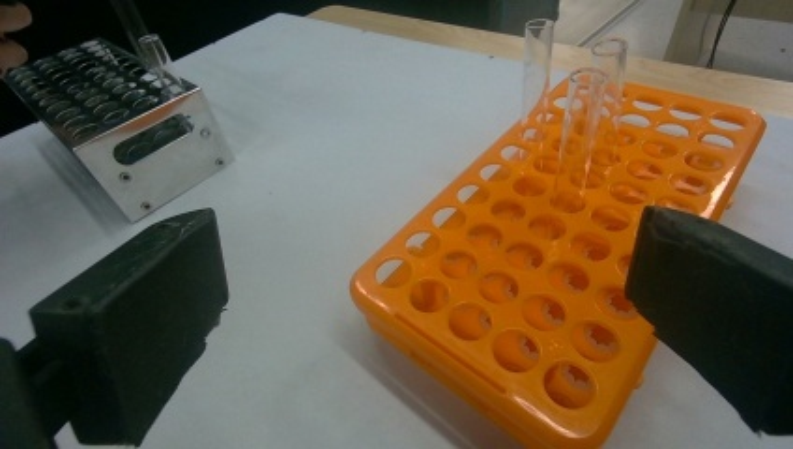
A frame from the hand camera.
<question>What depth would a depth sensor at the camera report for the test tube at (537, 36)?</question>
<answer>roughly 21.9 centimetres</answer>
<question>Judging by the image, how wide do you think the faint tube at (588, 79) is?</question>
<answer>roughly 1.5 centimetres</answer>
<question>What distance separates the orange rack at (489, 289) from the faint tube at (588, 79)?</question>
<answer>roughly 10.1 centimetres</answer>
